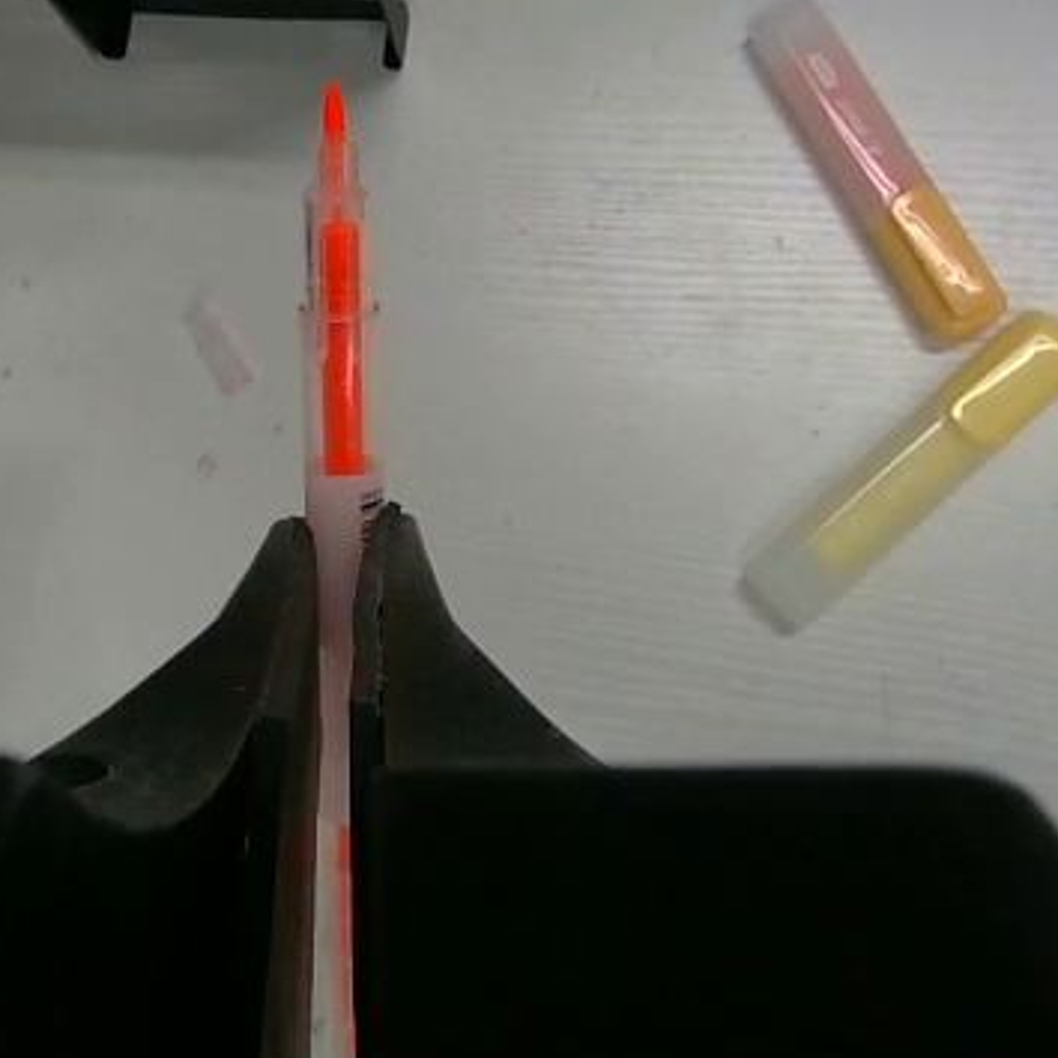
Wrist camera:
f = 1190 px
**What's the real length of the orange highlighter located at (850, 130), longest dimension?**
12.1 centimeters

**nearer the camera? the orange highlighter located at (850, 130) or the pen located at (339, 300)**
the pen

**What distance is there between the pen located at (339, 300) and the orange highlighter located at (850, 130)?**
27.5 centimeters

